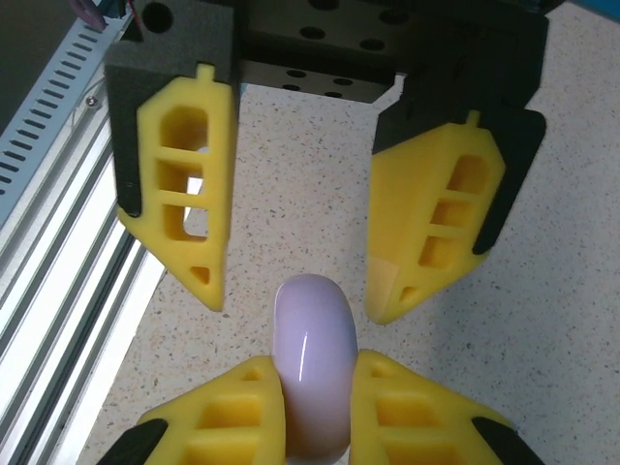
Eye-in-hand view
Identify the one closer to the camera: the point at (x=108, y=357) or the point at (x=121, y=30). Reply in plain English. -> Looking at the point at (x=108, y=357) and the point at (x=121, y=30), what sits nearer the lens is the point at (x=108, y=357).
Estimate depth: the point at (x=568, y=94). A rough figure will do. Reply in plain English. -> In this image, the depth of the point at (x=568, y=94) is roughly 440 mm.
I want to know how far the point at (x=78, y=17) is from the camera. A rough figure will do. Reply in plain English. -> The distance between the lens and the point at (x=78, y=17) is 358 mm.
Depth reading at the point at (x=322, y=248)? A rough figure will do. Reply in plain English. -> The point at (x=322, y=248) appears at a camera distance of 345 mm.
